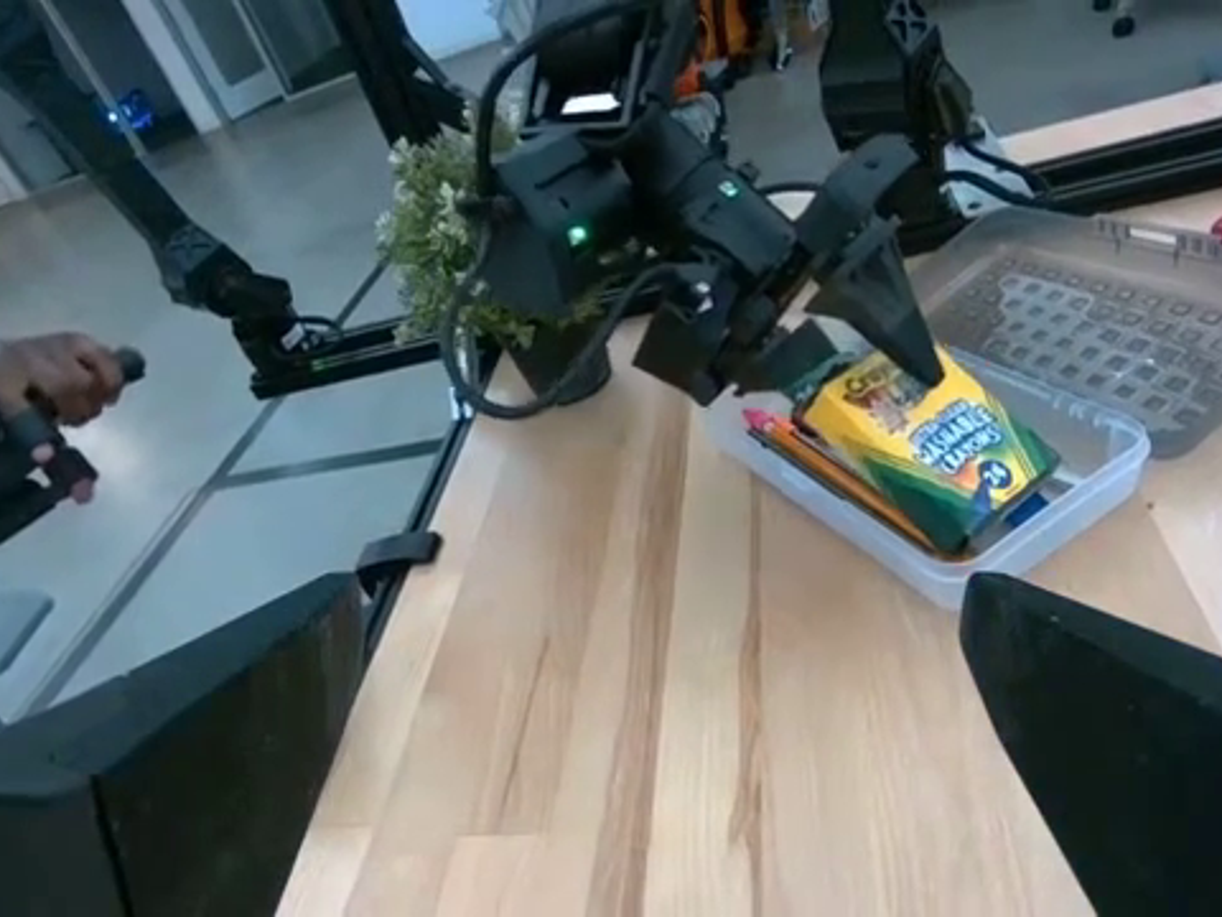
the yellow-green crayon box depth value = 39.7 centimetres
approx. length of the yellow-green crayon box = 11.4 centimetres
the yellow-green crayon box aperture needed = 7.5 centimetres
